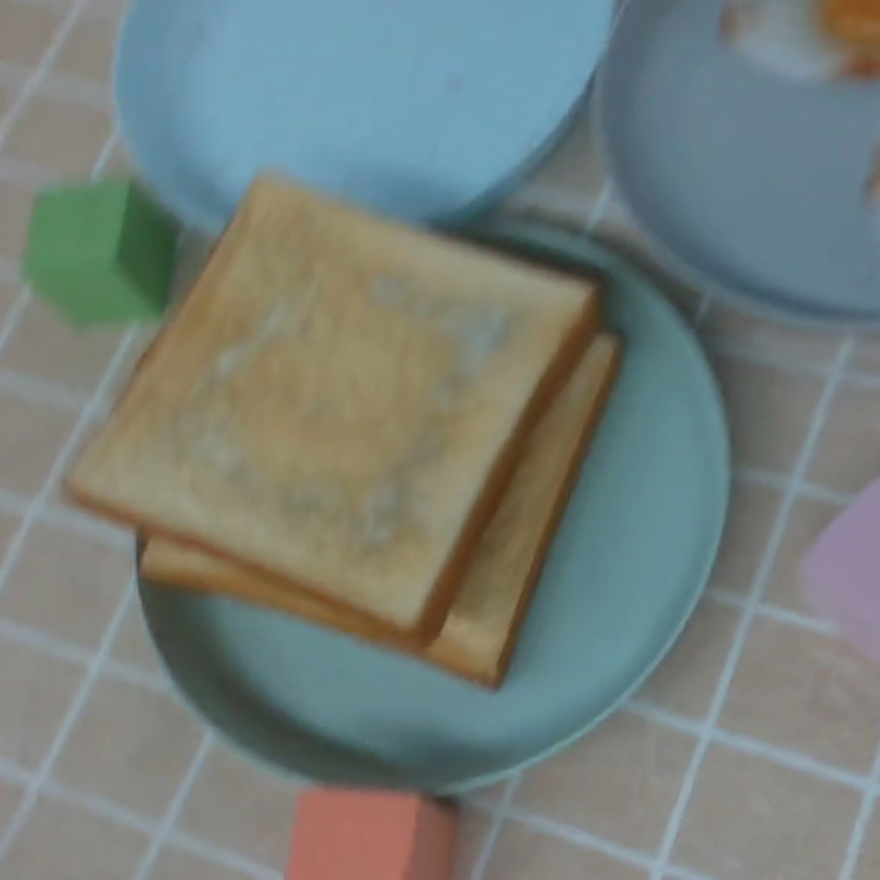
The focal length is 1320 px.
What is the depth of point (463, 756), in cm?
38.8
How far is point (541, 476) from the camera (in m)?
0.396
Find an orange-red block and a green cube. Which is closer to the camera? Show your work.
Orange-red block: at (374, 836), depth: about 35.1 cm
Green cube: at (100, 239), depth: about 44.4 cm
Comparison: 35.1 < 44.4
Closer to the camera: orange-red block
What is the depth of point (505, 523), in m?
0.393
